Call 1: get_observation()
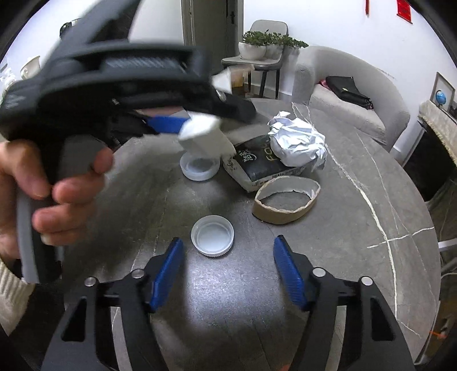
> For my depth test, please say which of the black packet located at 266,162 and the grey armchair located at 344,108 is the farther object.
the grey armchair
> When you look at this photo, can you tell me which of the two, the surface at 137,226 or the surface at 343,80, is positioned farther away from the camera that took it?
the surface at 343,80
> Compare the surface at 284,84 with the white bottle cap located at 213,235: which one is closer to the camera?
the white bottle cap located at 213,235
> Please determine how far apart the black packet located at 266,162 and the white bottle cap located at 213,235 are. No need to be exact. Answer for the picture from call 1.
around 74 millimeters
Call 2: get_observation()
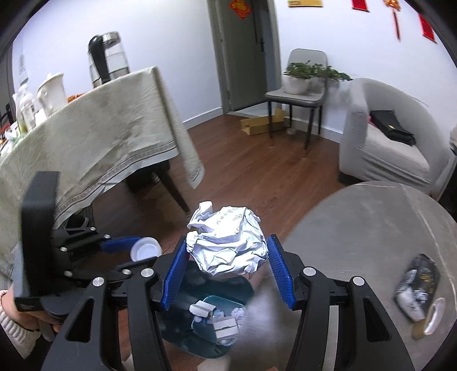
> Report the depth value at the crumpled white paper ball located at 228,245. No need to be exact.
around 104 millimeters
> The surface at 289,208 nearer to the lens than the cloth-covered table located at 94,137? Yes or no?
no
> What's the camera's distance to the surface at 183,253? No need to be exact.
around 104 millimeters
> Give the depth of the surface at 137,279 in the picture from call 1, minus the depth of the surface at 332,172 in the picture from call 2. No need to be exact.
-981 millimeters
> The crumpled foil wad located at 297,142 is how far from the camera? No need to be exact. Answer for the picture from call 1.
around 126 millimeters
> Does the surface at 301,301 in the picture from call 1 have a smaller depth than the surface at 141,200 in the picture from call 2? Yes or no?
yes
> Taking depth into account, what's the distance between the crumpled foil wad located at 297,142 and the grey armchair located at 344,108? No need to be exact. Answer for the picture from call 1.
around 893 millimeters
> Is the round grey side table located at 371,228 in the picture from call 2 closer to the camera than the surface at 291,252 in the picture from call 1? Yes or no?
no
